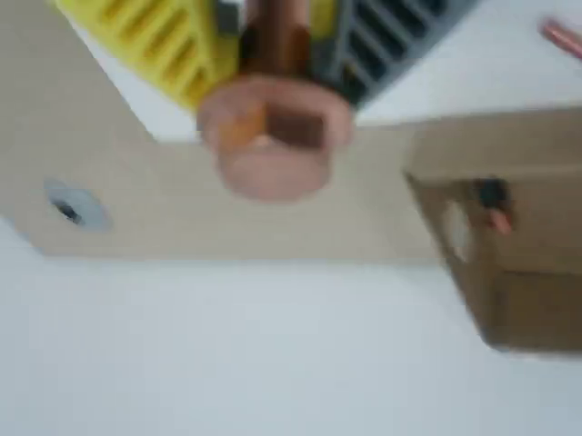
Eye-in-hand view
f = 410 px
Query: Along the viewing direction, how far away is the surface at (520,312)? A rough figure will do. Answer in a sentence.
Result: It's about 38 centimetres away.
